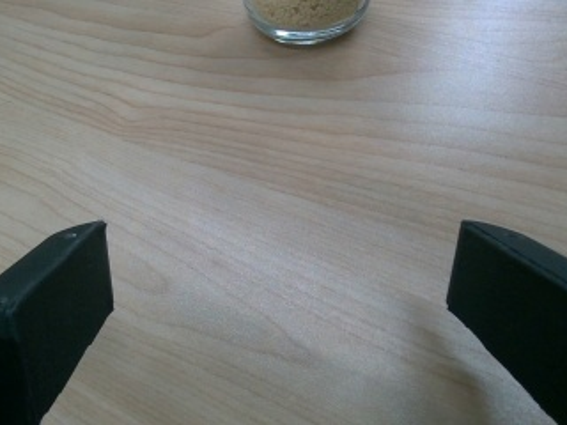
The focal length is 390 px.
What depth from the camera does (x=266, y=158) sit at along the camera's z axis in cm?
14.7

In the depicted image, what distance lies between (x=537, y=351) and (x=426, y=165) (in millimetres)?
80

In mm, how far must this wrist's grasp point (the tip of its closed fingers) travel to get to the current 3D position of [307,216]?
23

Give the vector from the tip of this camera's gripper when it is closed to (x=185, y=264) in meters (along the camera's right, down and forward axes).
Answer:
(-0.031, 0.011, 0.012)

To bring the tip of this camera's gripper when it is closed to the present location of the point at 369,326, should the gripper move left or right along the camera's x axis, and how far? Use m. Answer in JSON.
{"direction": "right", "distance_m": 0.026}

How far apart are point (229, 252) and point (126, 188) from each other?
50mm

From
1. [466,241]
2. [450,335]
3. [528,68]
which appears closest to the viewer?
[466,241]

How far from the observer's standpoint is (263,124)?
0.514ft

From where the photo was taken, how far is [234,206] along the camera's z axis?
13.6 centimetres

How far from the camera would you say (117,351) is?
0.361 feet

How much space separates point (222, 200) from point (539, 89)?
0.132m

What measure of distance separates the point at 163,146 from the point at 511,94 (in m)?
0.139

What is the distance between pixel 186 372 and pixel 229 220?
0.051 metres

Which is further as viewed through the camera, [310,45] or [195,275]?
[310,45]

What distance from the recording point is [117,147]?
0.502 feet

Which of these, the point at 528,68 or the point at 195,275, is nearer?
the point at 195,275

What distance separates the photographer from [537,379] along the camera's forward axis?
0.075 metres

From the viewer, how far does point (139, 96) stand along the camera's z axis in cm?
17.0

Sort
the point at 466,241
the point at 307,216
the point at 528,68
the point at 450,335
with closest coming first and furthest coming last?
the point at 466,241, the point at 450,335, the point at 307,216, the point at 528,68

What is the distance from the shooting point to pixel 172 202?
13.8cm

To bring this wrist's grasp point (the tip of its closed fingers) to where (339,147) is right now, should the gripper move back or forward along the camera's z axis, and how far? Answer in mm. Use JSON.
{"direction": "forward", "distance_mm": 36}

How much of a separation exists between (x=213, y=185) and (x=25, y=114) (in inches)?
4.06

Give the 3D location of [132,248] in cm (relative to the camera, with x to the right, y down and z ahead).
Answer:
(-5.2, 1.2, 12.8)

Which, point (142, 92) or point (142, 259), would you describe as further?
point (142, 92)

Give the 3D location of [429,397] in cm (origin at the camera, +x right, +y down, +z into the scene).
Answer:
(3.7, 4.8, 10.3)

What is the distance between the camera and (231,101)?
0.540ft

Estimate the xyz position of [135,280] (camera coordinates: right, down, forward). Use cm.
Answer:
(-4.8, 2.2, 12.2)
